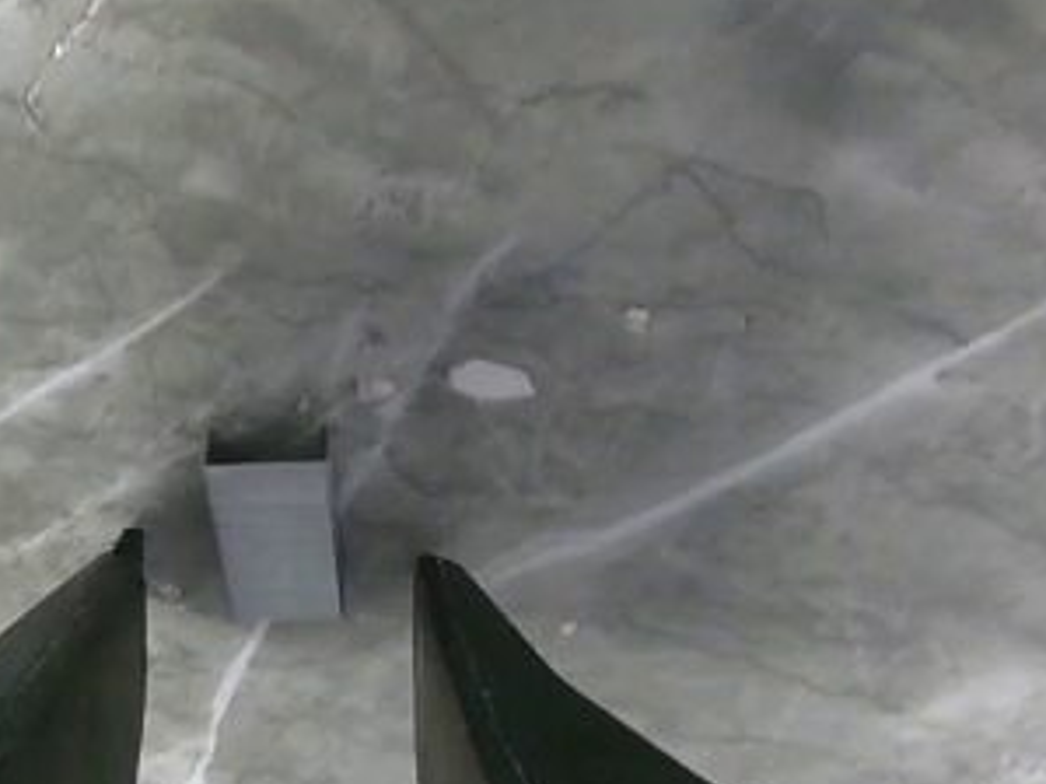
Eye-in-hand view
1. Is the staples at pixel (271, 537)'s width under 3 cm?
yes
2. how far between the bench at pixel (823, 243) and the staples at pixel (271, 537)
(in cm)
6.3 cm
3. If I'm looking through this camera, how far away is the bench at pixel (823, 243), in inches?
4.8 in
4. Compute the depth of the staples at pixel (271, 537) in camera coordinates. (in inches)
5.8 in
